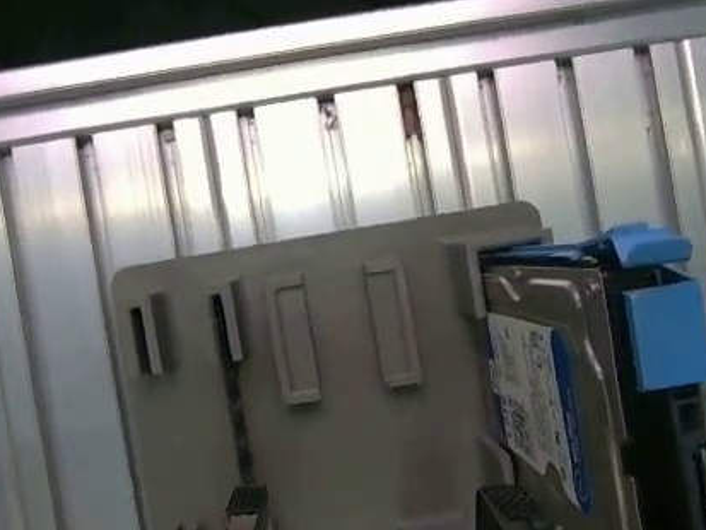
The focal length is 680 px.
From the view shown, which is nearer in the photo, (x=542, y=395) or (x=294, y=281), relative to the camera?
(x=542, y=395)

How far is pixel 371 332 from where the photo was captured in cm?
31.8

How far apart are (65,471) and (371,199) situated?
0.197 metres

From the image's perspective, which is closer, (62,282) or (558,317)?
(558,317)

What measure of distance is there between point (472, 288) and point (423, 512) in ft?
0.373

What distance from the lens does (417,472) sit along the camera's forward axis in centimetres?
32.1

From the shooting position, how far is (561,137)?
33.2 cm

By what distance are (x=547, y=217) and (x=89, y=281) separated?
223 millimetres

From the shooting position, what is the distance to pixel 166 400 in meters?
0.317

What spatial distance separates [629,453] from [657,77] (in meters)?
0.224

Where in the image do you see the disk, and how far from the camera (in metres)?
(558, 382), 0.219 metres

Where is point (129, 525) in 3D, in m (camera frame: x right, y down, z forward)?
(-0.108, 0.125, 0.323)

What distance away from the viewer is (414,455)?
1.054ft

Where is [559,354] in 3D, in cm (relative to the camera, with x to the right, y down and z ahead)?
(6.4, 2.8, 21.4)

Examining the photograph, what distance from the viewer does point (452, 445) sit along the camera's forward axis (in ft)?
1.055

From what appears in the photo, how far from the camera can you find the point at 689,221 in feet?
1.103

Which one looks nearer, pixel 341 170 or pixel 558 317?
pixel 558 317

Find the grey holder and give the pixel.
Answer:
[301, 435]

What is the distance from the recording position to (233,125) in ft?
1.064
